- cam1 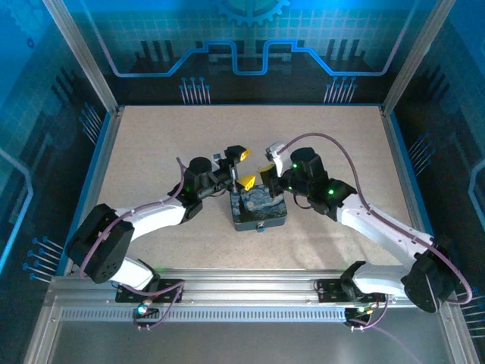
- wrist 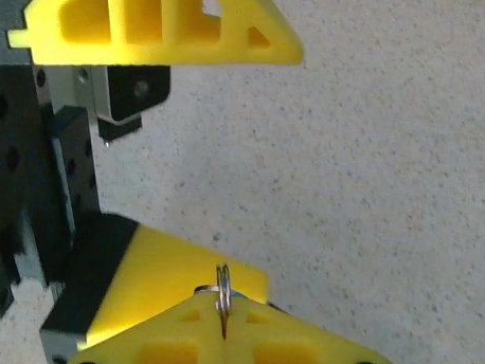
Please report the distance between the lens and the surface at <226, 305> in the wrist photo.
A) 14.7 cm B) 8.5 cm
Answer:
B
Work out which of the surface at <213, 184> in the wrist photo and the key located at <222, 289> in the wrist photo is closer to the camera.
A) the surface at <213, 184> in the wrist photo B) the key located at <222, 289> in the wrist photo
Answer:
B
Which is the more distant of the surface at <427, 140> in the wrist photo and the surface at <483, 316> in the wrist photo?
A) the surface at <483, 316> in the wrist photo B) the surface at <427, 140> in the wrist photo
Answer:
B
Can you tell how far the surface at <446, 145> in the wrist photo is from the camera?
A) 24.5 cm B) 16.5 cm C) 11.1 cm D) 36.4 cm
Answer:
D
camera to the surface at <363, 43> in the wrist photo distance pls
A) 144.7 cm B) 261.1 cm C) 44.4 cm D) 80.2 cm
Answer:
C
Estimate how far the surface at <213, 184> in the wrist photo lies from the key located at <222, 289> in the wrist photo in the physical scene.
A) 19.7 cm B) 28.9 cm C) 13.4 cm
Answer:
B
